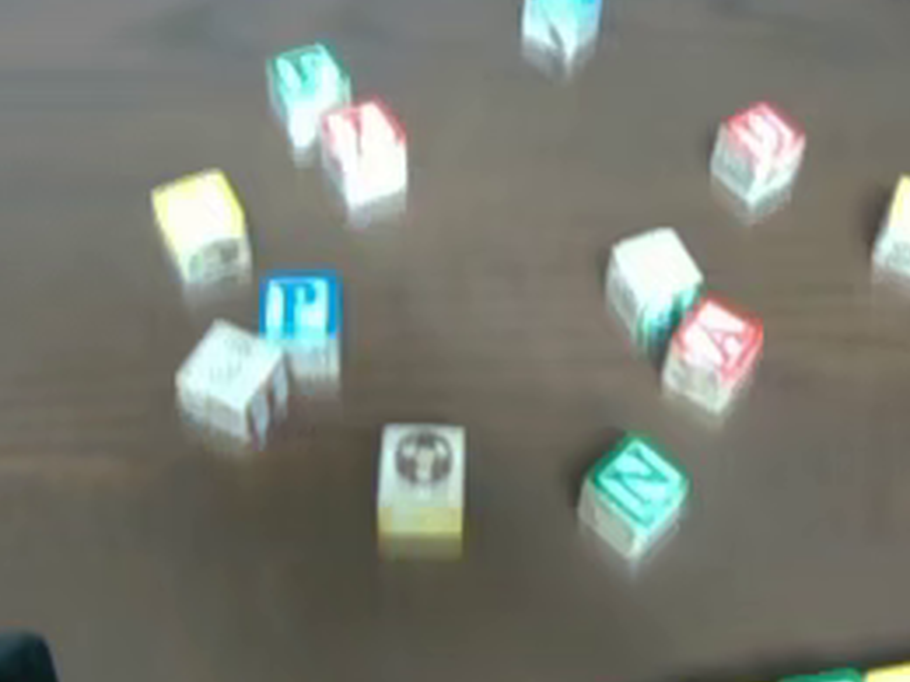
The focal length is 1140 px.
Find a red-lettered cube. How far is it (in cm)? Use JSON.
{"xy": [715, 337], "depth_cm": 45.8}
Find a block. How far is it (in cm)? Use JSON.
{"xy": [638, 484], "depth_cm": 41.7}
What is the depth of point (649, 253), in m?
0.480
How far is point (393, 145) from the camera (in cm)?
50.0
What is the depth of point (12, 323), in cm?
46.0
